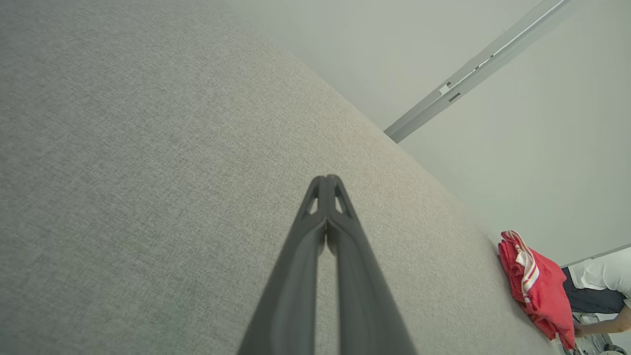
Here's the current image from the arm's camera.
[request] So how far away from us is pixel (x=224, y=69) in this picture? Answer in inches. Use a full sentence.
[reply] In camera coordinates, pixel (x=224, y=69) has a depth of 10.9 inches.
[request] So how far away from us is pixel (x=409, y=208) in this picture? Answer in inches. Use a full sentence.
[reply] In camera coordinates, pixel (x=409, y=208) has a depth of 14.2 inches.
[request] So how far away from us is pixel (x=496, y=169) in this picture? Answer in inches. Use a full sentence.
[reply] In camera coordinates, pixel (x=496, y=169) has a depth of 33.2 inches.
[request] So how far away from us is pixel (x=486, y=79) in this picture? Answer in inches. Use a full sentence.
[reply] In camera coordinates, pixel (x=486, y=79) has a depth of 26.7 inches.
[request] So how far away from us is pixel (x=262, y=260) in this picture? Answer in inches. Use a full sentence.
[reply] In camera coordinates, pixel (x=262, y=260) has a depth of 7.4 inches.
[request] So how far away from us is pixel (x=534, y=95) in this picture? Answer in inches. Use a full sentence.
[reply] In camera coordinates, pixel (x=534, y=95) has a depth of 26.8 inches.
